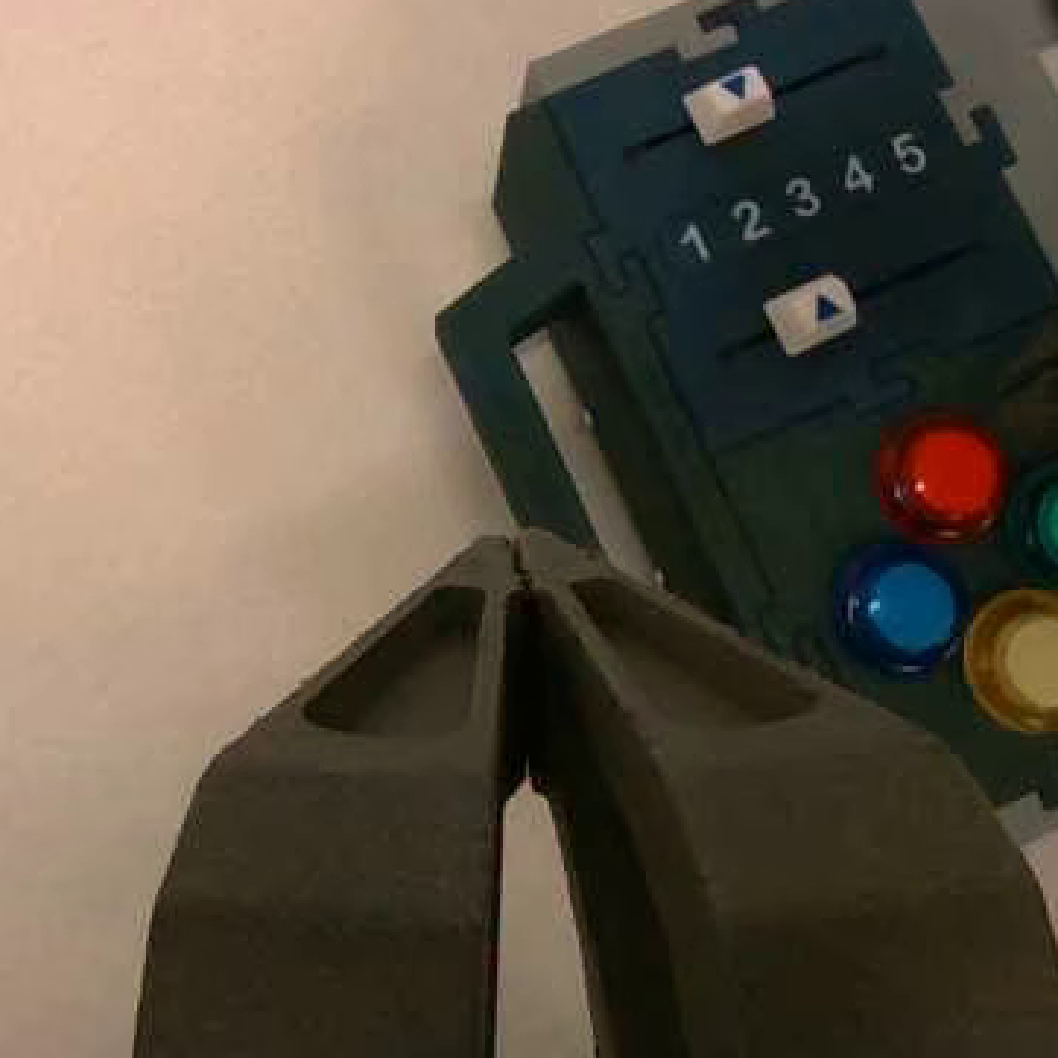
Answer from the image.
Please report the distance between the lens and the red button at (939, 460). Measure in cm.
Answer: 29.7 centimeters
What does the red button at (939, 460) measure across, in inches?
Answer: 1.1 inches
